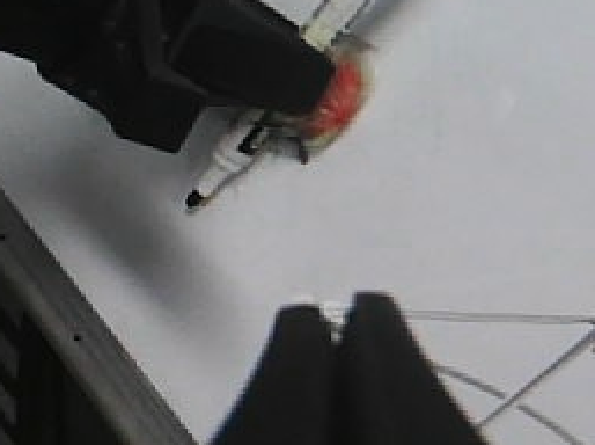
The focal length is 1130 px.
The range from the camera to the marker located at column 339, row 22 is 40 cm.
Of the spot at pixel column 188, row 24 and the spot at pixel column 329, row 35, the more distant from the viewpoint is the spot at pixel column 329, row 35.
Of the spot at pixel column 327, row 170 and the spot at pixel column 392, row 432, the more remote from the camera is the spot at pixel column 327, row 170.
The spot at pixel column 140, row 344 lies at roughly 42 cm from the camera.
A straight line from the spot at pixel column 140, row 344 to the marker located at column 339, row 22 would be 14 cm long.
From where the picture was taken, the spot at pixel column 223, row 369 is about 40 cm away.
